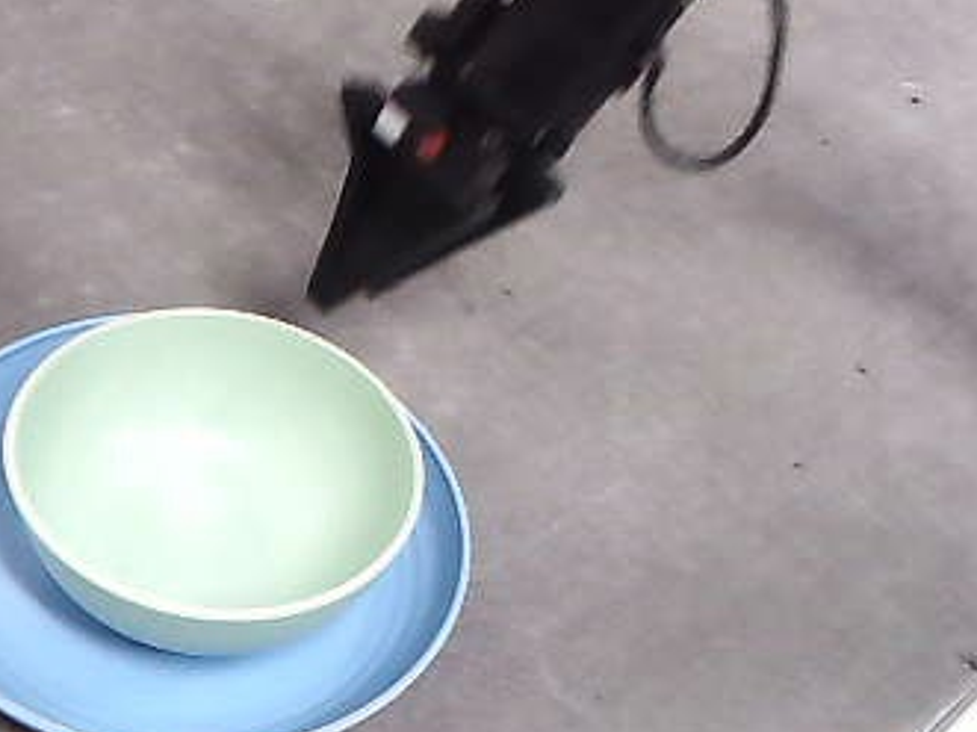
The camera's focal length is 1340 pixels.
Tell me how wide the green bowl is.
Answer: roughly 13.5 centimetres
How much distance separates the camera from the green bowl?
Answer: 49.3 centimetres from the camera.
